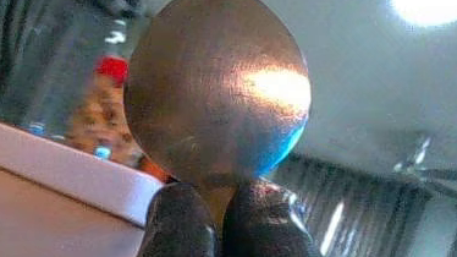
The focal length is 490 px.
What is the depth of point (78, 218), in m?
0.413
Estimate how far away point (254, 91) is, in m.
0.104
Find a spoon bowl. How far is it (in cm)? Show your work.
Pixel: (218, 83)
Edges: (149, 23), (283, 157)
Apparent size = sqrt((283 - 149)^2 + (157 - 23)^2) = 190 px
True size: about 4.4 cm
Depth = focal length * true size / apparent size = 490 * 4.4 / 190 = 11.3 cm
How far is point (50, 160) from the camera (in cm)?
42.4
